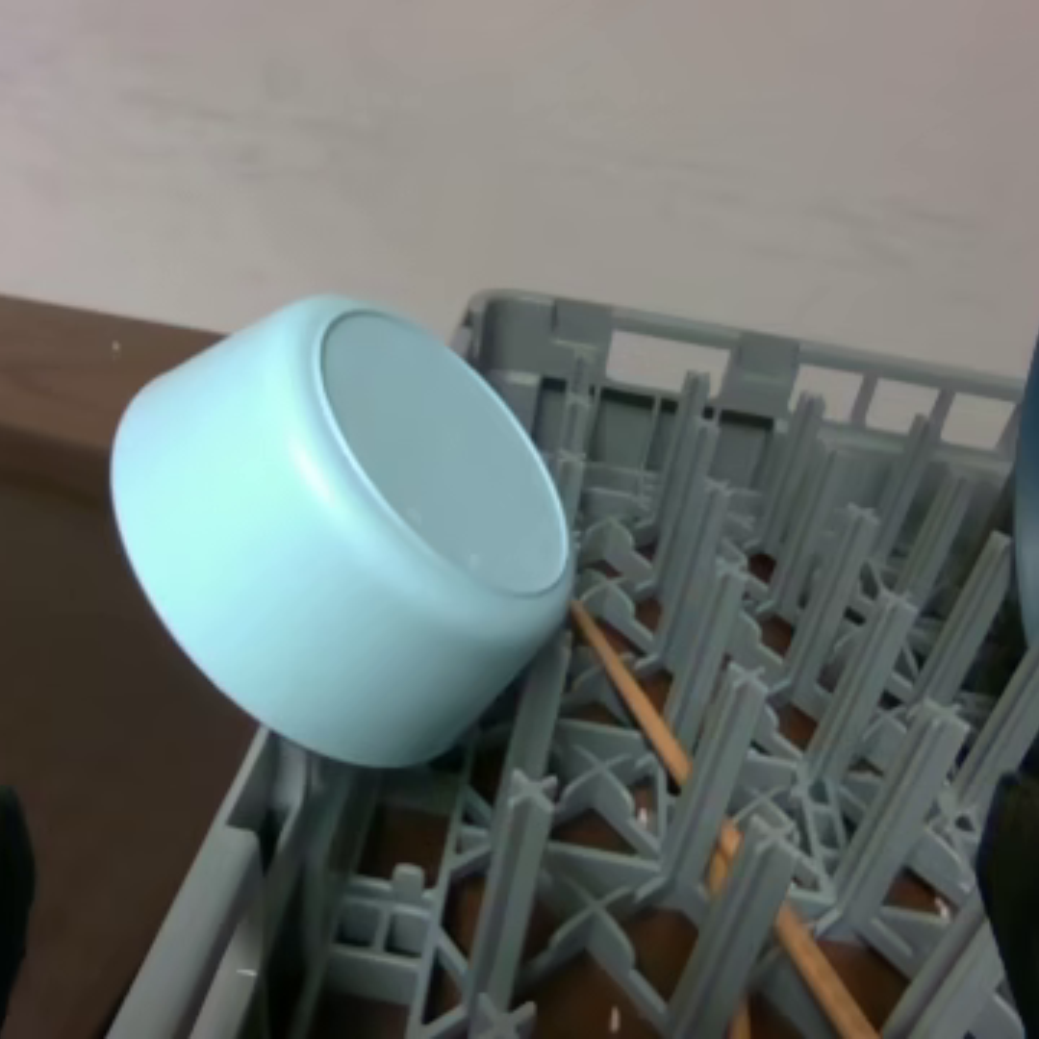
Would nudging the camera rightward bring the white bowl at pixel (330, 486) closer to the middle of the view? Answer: no
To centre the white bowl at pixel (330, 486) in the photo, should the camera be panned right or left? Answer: left
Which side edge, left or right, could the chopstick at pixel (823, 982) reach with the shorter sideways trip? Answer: right
